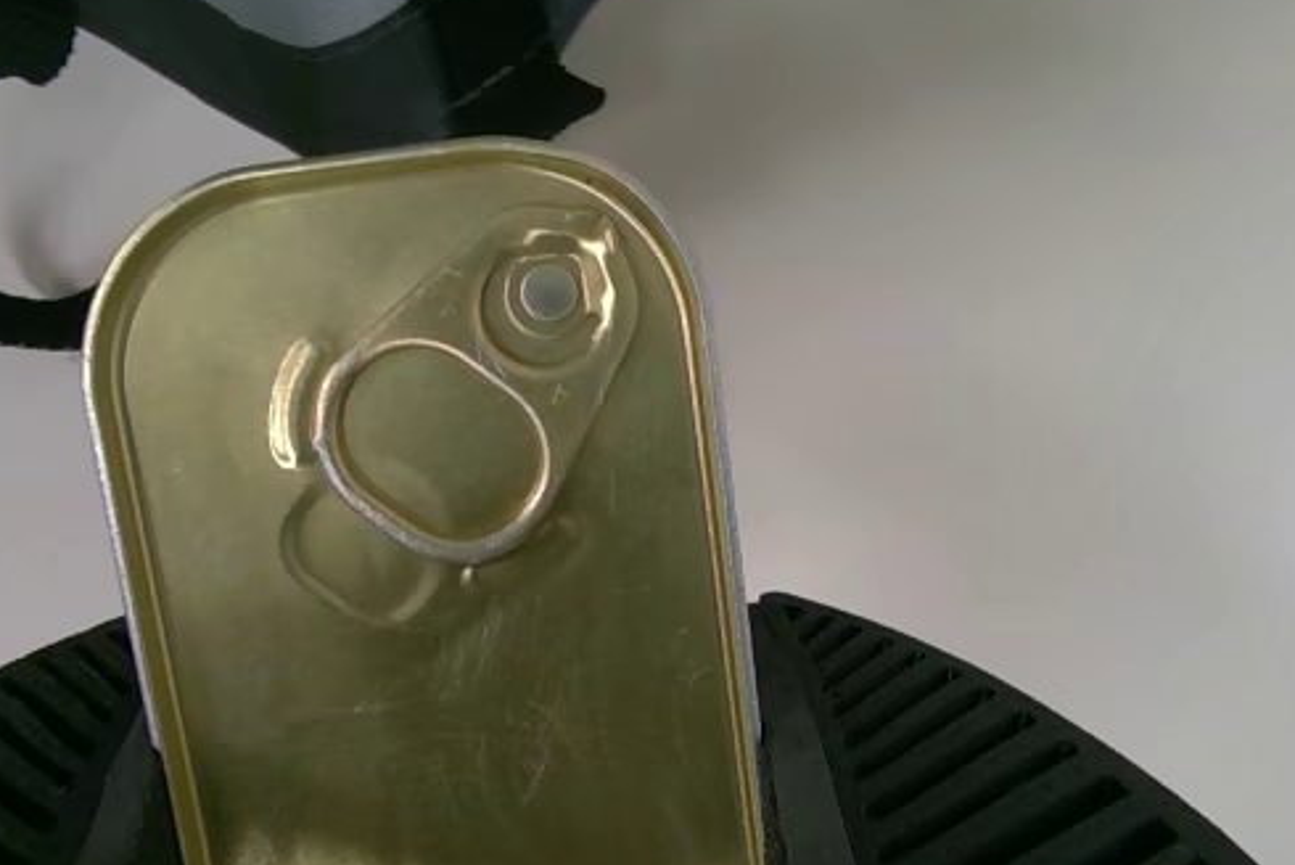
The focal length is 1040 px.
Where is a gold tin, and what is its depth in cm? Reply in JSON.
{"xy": [403, 413], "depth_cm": 9.0}
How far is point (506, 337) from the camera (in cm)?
9.0
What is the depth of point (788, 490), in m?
0.26
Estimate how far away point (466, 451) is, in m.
0.09
